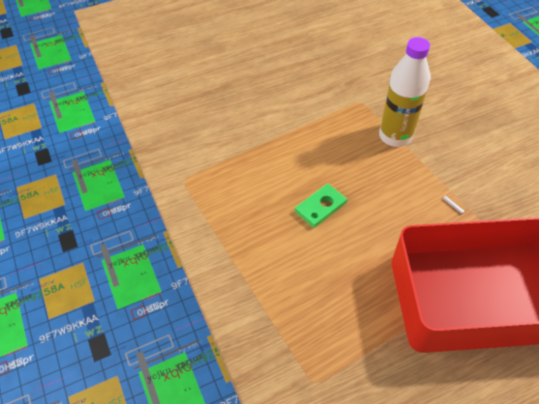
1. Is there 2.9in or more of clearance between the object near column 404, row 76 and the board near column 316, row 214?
Yes
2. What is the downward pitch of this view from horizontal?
About 53 degrees
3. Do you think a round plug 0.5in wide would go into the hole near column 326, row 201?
Yes
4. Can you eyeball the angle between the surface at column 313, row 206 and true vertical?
About 90 degrees
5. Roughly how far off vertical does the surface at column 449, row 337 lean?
About 0 degrees
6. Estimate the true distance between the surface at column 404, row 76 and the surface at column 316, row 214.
About 9.0in
